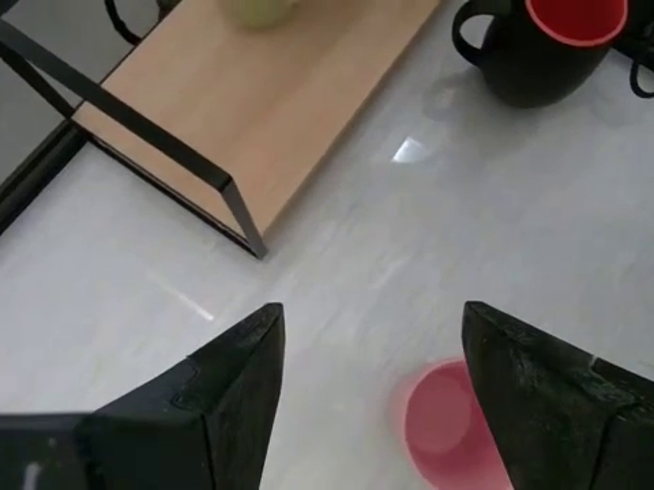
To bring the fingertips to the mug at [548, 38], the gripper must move 159 mm to the right, 94 mm up and 290 mm forward.
